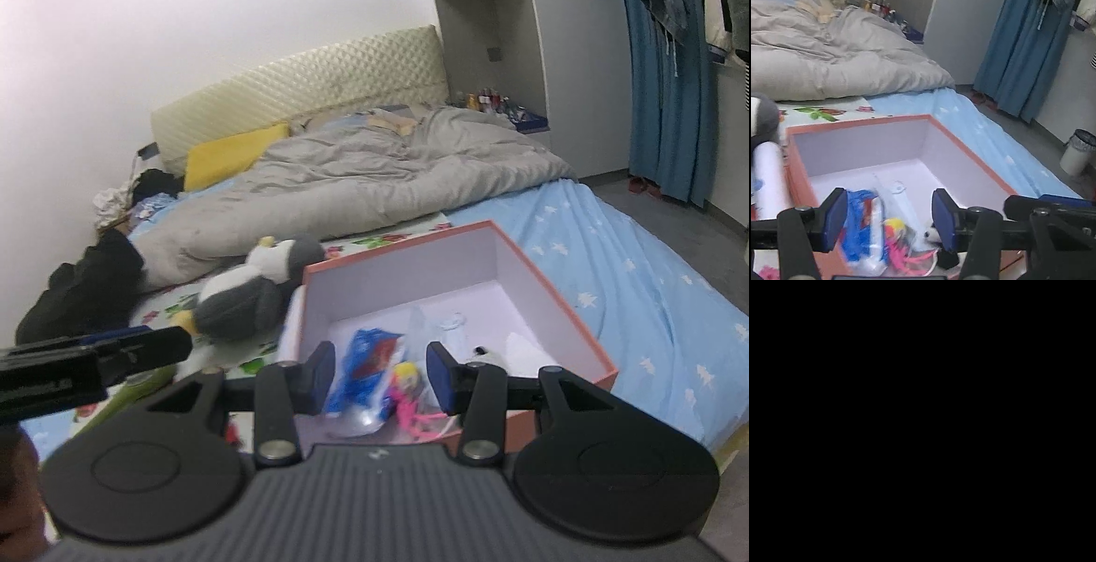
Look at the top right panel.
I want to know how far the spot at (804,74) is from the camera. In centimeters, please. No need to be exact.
72 centimeters
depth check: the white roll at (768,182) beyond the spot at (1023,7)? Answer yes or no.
no
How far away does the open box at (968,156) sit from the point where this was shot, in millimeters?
558 millimeters
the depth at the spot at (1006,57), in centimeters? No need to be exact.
241 centimeters
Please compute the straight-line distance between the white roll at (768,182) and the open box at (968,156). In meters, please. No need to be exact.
0.36 meters
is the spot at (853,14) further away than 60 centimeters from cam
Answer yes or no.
yes
